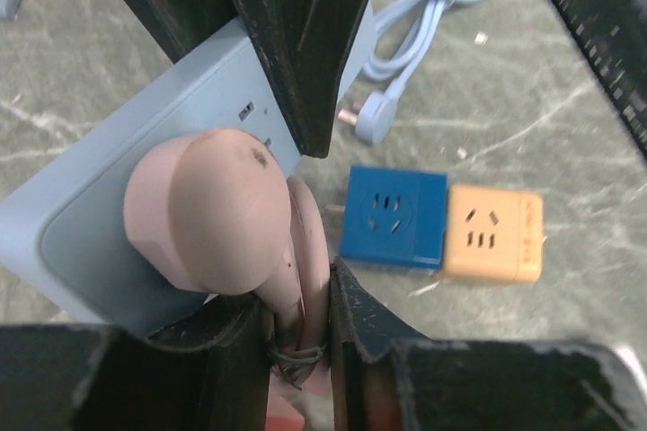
Packing a shelf left to right in the order shown in the photo, does the dark blue cube adapter seen at (394, 210) go in before or after the tan cube plug seen at (495, 226)? -> before
Between the dark blue cube adapter seen at (394, 210) and the tan cube plug seen at (495, 226), which would max() with key set to pixel x return, the dark blue cube adapter seen at (394, 210) or the tan cube plug seen at (495, 226)? -> the tan cube plug
